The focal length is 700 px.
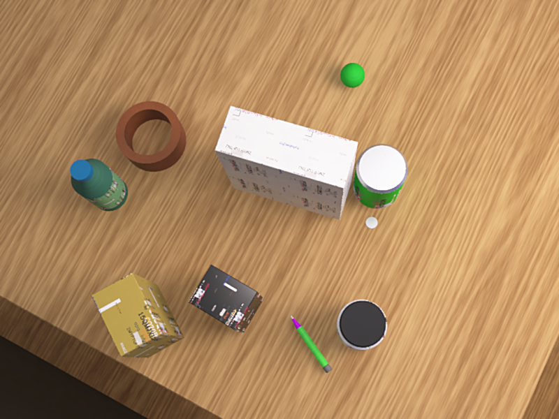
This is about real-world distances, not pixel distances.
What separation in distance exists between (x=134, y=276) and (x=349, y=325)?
0.992 ft

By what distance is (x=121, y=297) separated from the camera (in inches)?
37.11

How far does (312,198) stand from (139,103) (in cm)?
32.5

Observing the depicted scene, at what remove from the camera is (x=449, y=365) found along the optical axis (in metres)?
1.045

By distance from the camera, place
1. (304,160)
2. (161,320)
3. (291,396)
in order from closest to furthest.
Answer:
(304,160), (161,320), (291,396)

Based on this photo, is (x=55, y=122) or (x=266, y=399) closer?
(x=266, y=399)

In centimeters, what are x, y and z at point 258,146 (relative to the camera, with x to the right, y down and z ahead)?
(-2.7, -8.2, 92.0)

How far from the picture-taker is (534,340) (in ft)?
3.432

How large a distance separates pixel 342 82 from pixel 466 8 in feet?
0.815

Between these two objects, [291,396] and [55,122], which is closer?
[291,396]

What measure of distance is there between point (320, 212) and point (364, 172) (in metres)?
0.122

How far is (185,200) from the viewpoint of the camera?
3.689ft

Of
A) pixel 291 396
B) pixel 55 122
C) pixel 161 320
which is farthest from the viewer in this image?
pixel 55 122

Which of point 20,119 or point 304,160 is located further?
point 20,119

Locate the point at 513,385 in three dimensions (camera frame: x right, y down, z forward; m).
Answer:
(0.346, 0.260, 1.034)

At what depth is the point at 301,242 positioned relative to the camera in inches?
43.25

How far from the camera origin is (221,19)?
1.189m

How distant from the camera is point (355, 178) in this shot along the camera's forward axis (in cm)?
104.2

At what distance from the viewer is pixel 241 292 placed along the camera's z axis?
977mm

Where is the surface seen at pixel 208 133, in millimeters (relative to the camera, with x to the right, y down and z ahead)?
(-116, -125, 1147)

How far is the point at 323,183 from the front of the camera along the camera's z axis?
0.911 metres

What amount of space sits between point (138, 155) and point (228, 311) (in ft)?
0.976

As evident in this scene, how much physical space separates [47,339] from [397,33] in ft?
4.299
